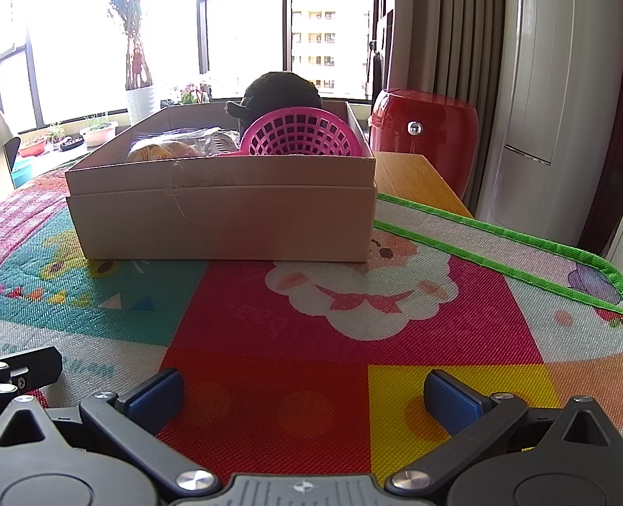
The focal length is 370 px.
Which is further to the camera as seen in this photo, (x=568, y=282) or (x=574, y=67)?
(x=574, y=67)

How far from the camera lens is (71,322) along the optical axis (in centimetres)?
17.6

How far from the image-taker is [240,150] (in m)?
0.236

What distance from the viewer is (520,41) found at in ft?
2.230

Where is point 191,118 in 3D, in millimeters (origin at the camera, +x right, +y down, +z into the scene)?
(-121, -140, 344)

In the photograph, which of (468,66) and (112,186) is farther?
(468,66)

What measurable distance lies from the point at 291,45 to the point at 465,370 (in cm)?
293.0

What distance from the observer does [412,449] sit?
12.3 cm

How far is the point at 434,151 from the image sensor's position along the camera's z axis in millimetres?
750

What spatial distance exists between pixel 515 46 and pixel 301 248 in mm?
886

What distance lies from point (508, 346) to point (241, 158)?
0.173 meters

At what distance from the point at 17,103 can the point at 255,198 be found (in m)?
4.308

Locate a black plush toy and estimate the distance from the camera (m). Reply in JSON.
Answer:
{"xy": [281, 90], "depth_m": 0.263}

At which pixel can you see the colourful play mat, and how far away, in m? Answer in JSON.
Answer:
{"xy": [347, 328], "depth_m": 0.180}

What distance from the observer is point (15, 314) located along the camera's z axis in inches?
6.96

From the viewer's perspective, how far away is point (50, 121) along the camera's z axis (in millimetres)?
2883

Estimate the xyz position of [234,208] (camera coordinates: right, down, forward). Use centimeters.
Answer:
(-4.4, -2.6, 20.7)

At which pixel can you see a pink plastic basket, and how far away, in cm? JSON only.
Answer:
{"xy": [300, 135], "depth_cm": 25.7}

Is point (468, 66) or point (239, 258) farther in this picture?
point (468, 66)

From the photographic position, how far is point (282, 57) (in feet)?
8.480

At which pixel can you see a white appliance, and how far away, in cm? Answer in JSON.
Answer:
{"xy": [538, 102], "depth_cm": 70.5}

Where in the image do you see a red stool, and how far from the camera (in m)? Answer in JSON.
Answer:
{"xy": [426, 126], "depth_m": 0.728}

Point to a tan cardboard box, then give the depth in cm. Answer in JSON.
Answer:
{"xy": [224, 220], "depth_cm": 21.1}
